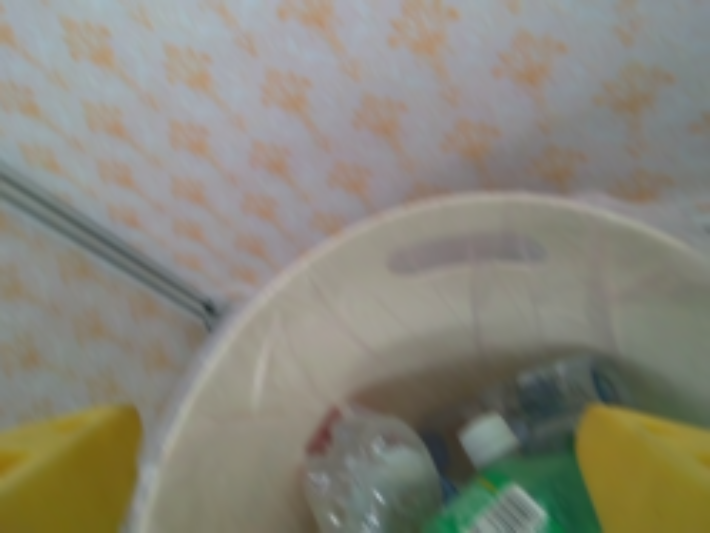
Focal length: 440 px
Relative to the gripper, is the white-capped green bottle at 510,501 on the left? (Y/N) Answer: N
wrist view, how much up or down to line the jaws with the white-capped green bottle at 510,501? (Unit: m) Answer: down by 0.086
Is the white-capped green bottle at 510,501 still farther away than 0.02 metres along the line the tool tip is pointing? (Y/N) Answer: Y
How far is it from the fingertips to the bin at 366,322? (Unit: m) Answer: 0.184
